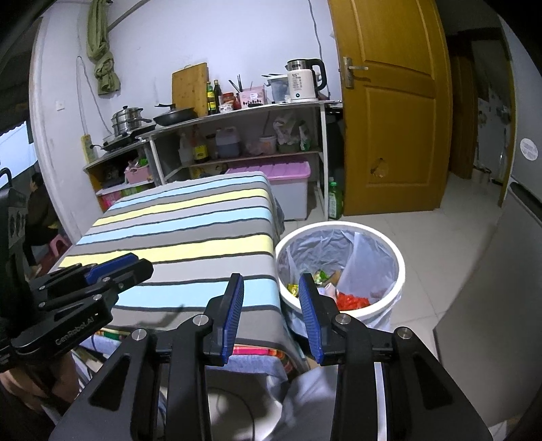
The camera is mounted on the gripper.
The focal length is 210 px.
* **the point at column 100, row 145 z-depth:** 120 centimeters.
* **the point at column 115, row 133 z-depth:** 109 centimeters.
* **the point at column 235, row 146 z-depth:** 132 centimeters.
